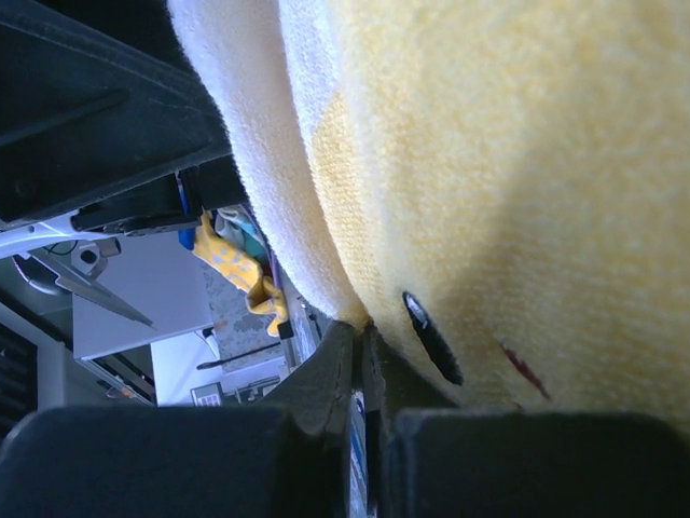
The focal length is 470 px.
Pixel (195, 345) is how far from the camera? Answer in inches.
Approximately 127.2 in.
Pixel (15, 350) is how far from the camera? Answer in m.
Roughly 3.732 m.
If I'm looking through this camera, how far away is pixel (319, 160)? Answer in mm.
122 mm from the camera.
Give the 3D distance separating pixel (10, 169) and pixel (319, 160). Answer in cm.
Somewhere around 9.5 cm.
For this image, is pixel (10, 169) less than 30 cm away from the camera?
Yes
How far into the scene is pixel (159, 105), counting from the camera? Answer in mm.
Maybe 135 mm.
